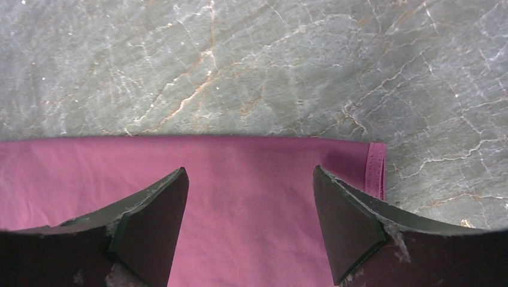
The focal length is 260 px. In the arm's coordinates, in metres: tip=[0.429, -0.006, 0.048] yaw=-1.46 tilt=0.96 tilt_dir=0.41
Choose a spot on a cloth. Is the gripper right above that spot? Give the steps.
Cloth: at (251, 244)
Where the gripper would land: (270, 168)
Gap right in the picture ≈ -0.015 m
Gap up in the picture ≈ -0.058 m
Picture right, in the arm's axes = (cos(yaw), sin(yaw)) = (cos(-1.46), sin(-1.46)) = (0.111, -0.994)
Picture up, in the arm's axes = (-sin(yaw), cos(yaw)) = (0.994, 0.111)
Move = gap right * picture right + gap up * picture up = -0.015 * (0.111, -0.994) + (-0.058) * (0.994, 0.111) = (-0.059, 0.008) m
Goal = tip + move = (0.429, -0.006) + (-0.059, 0.008) = (0.370, 0.002) m
Length of the move = sqrt((-0.059)^2 + 0.008^2) = 0.060 m
Lined up (within 0.02 m)? 0.060 >= 0.02, so no
